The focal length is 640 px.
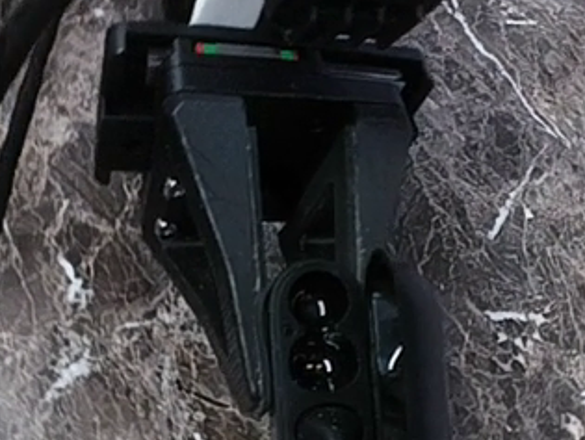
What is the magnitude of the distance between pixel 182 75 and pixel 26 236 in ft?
0.61

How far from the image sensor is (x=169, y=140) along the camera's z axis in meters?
0.16

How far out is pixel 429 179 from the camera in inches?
15.31

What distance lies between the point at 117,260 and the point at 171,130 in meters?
0.17

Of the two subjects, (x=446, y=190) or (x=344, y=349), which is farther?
(x=446, y=190)

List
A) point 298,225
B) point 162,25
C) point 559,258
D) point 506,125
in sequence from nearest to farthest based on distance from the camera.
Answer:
point 162,25 < point 298,225 < point 559,258 < point 506,125

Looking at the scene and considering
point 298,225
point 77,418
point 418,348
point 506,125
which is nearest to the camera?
point 418,348

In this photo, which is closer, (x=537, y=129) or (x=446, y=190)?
(x=446, y=190)

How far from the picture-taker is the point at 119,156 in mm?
190

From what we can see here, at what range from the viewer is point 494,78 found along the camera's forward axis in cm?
47.1

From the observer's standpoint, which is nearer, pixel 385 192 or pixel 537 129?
pixel 385 192

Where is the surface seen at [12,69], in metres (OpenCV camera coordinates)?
(-0.049, -0.026, 0.102)

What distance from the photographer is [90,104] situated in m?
0.37

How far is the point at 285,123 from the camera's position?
17.8cm

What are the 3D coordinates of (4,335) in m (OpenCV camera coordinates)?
(-0.134, 0.052, 0.272)

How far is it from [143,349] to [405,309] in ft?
0.58

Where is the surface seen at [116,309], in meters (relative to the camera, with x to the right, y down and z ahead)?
(-0.084, 0.042, 0.294)

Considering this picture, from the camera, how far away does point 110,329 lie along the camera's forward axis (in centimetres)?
28.7

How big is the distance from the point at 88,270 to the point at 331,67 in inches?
6.91

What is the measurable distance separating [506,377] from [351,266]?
0.19 m

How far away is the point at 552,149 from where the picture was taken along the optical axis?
0.43m

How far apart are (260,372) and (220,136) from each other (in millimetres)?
59

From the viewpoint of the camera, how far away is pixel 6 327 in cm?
27.5
